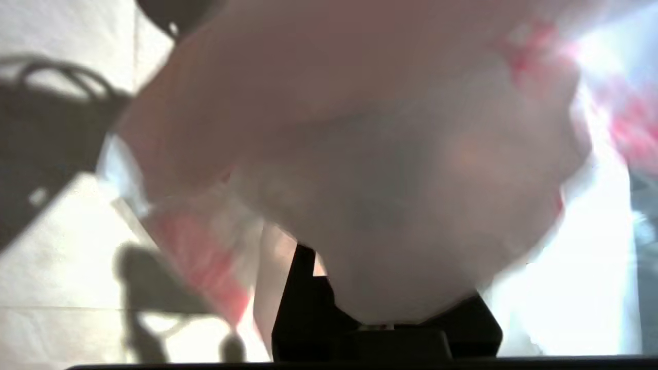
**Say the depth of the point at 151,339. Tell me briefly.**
39.6 cm from the camera.

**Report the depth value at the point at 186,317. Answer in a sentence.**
It's roughly 39.5 cm from the lens.

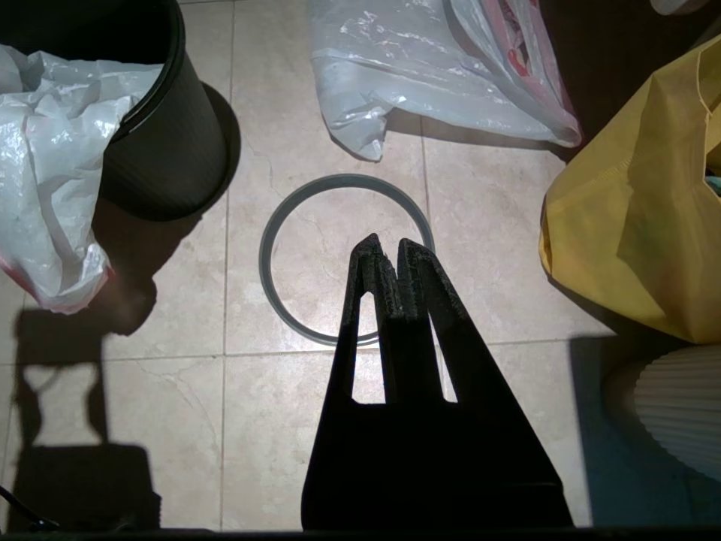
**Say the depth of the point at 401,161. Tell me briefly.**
72.3 cm from the camera.

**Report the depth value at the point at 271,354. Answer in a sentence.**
It's roughly 66.3 cm from the lens.

